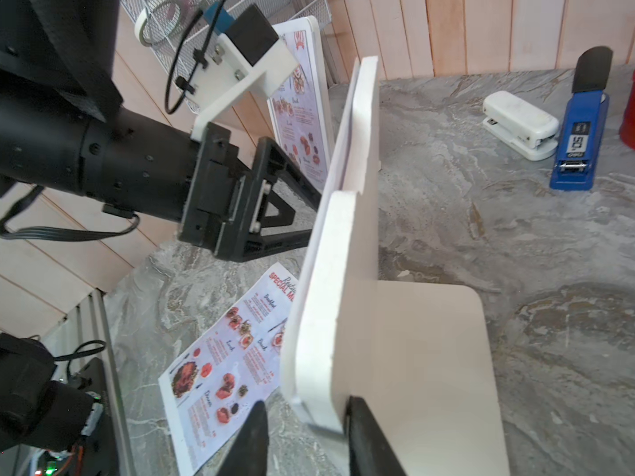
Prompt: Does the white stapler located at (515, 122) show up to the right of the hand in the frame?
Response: yes

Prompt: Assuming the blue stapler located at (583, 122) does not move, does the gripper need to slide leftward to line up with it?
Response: no

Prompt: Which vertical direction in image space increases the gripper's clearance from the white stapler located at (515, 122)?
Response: down

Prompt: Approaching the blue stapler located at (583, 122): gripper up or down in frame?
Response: up

